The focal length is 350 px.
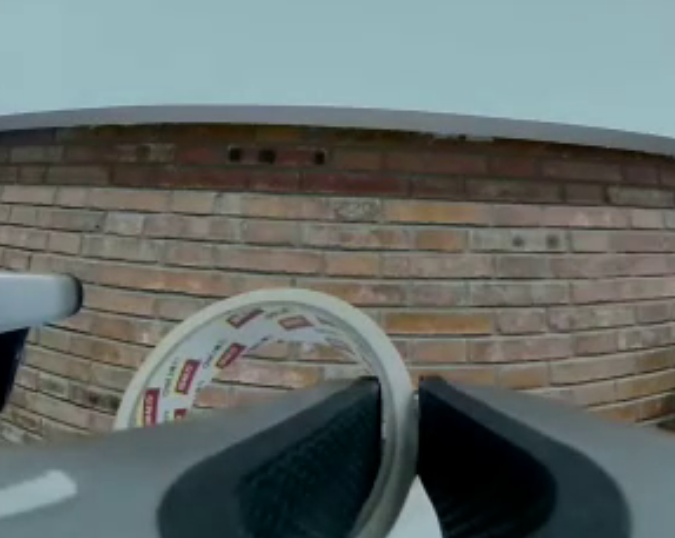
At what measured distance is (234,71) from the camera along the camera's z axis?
27.43 inches

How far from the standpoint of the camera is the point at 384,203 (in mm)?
790

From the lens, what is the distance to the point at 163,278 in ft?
2.74

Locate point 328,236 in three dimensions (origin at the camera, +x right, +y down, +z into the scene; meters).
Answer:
(-0.022, -0.073, 0.800)

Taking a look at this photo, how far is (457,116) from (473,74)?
4.22 inches

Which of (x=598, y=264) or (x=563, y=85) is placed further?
(x=598, y=264)

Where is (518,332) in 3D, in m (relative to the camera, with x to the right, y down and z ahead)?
(0.401, 0.155, 0.743)

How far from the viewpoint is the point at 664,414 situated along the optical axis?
0.68 m

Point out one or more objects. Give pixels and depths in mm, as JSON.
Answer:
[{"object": "brick wall", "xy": [589, 259], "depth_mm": 731}]

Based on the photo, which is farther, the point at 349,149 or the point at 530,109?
the point at 349,149

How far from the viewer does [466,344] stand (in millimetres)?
754

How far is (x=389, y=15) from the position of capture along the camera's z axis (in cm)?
66.7

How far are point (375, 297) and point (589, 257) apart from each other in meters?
0.53

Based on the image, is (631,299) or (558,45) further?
(631,299)

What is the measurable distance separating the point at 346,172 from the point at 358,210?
9.4cm

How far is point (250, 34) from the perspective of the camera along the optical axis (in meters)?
0.70

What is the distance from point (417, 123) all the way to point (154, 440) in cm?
75.3

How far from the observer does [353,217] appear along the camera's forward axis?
0.80 meters
